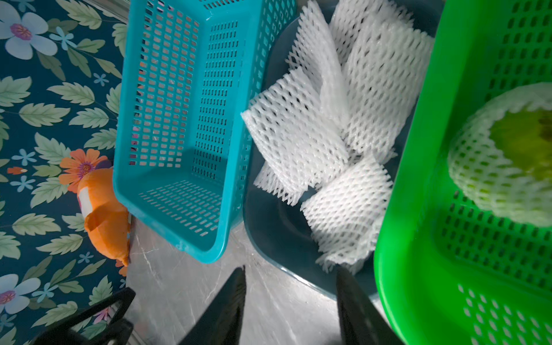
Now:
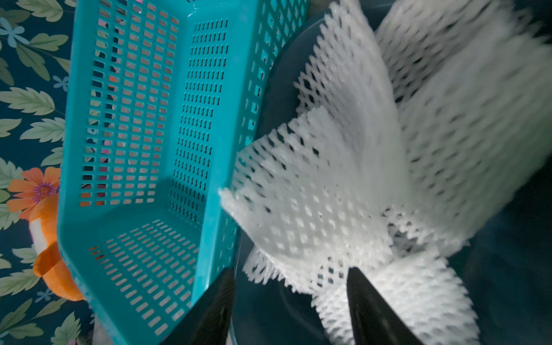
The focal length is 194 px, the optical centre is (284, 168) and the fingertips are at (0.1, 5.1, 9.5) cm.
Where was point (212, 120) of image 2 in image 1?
[226, 98]
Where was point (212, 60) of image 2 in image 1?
[226, 52]
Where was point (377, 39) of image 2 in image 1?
[329, 26]
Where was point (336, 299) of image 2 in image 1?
[315, 203]
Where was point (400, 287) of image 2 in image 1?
[352, 182]
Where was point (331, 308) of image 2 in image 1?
[312, 210]
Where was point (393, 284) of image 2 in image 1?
[348, 181]
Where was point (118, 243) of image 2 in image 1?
[157, 192]
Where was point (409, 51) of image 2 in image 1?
[347, 33]
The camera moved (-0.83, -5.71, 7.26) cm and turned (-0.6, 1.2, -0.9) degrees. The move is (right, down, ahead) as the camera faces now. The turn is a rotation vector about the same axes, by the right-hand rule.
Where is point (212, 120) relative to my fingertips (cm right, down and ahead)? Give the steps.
In image 1: (226, 98)
Lens distortion: small, but non-square pixels can throw off triangulation
Estimated depth ≈ 25.6 cm
Right of the camera ≈ -9.6 cm
Down from the camera ≈ -5.9 cm
From the fingertips = (right, down, depth) - fingertips = (-9.6, -5.9, 25.6) - (0.1, 5.1, 9.5) = (-9.7, -11.0, 16.1) cm
Between the fingers? no
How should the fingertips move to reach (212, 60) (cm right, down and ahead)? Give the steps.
In image 1: (226, 52)
Lens distortion: small, but non-square pixels can throw off triangulation
Estimated depth ≈ 25.9 cm
Right of the camera ≈ -9.7 cm
Down from the camera ≈ -13.5 cm
From the fingertips = (right, down, depth) - fingertips = (-9.7, -13.5, 25.9) - (0.1, 5.1, 9.5) = (-9.8, -18.6, 16.4) cm
Between the fingers? no
